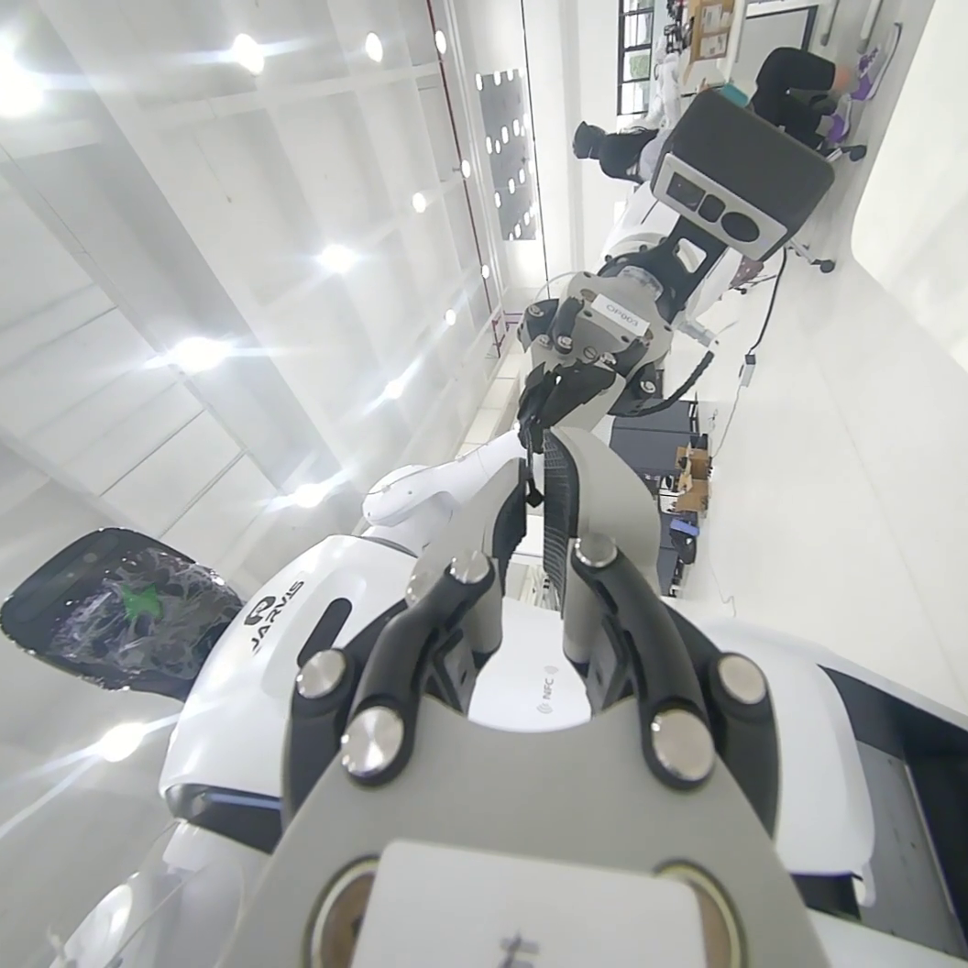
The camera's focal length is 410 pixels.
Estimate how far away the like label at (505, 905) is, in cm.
5.0
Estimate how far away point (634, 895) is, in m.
0.051
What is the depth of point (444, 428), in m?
6.961
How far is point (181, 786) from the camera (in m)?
0.313
